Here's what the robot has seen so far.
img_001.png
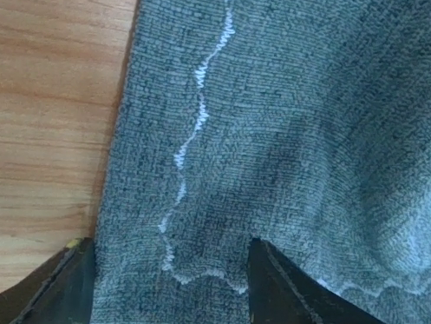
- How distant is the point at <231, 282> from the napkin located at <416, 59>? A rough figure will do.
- ~79 millimeters
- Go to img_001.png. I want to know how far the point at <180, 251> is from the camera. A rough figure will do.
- The camera is 155 millimeters from the point at <180, 251>.
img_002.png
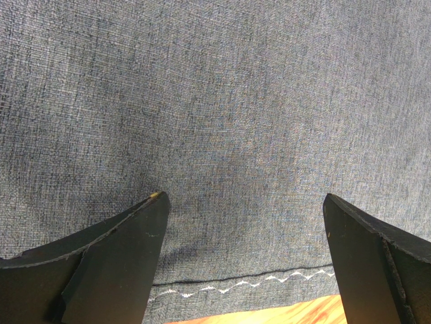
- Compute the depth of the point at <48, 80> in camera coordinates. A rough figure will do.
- Roughly 133 millimeters from the viewpoint.
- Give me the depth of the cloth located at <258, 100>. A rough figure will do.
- The depth is 173 millimeters.
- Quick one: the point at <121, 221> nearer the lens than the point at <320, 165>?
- Yes
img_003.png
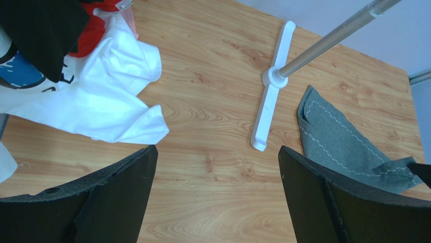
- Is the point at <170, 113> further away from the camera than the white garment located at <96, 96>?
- Yes
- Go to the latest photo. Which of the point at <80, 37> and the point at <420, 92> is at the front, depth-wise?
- That's the point at <80, 37>.
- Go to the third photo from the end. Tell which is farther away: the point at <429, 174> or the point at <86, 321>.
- That would be the point at <429, 174>.
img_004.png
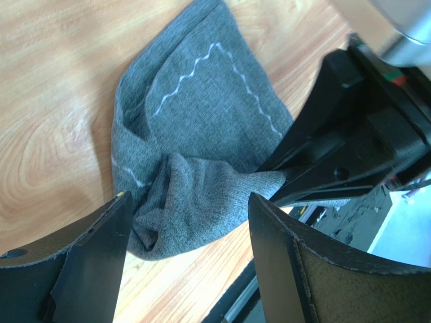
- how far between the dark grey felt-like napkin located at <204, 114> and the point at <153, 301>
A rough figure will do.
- About 141 millimeters.
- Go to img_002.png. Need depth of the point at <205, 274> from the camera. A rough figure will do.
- 172 millimeters or so.
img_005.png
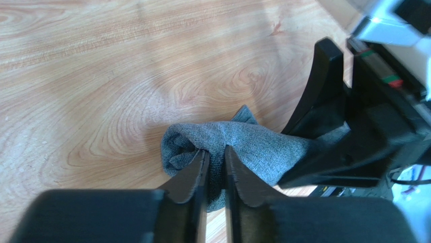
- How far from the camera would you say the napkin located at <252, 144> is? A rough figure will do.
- Roughly 163 millimeters from the viewpoint.
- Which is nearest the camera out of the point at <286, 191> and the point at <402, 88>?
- Looks like the point at <402, 88>.
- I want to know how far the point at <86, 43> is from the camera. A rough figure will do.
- I'd estimate 143 millimeters.
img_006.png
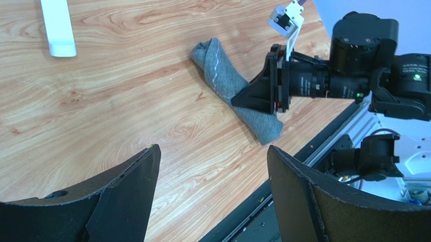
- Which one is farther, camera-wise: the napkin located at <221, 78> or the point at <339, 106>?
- It would be the point at <339, 106>.
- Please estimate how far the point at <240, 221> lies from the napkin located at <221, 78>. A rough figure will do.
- The distance is about 256 millimeters.
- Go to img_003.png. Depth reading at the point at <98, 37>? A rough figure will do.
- It's roughly 315 millimeters from the lens.
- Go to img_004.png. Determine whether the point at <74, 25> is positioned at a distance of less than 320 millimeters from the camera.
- Yes
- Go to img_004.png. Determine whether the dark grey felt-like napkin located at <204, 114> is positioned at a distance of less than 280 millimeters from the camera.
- Yes
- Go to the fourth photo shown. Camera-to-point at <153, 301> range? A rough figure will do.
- 203 millimeters from the camera.
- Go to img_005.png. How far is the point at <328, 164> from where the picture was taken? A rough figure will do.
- 159 millimeters, roughly.
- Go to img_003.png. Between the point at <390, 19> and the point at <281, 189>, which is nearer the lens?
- That would be the point at <281, 189>.
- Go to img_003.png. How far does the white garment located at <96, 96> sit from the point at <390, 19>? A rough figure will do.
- My estimate is 751 millimeters.
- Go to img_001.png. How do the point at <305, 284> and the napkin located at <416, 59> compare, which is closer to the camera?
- The nearer one is the point at <305, 284>.
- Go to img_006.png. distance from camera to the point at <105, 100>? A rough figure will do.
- About 334 millimeters.
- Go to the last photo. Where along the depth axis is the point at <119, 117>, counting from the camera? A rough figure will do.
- About 340 millimeters.
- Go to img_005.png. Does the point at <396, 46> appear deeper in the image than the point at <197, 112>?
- No
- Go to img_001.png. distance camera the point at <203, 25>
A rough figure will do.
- The point at <203, 25> sits about 134 millimeters away.
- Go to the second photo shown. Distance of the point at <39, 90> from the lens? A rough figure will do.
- It's roughly 132 millimeters from the lens.
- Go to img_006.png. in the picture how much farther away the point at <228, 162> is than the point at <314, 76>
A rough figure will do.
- Around 80 millimeters deeper.
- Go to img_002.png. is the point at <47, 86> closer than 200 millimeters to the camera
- Yes
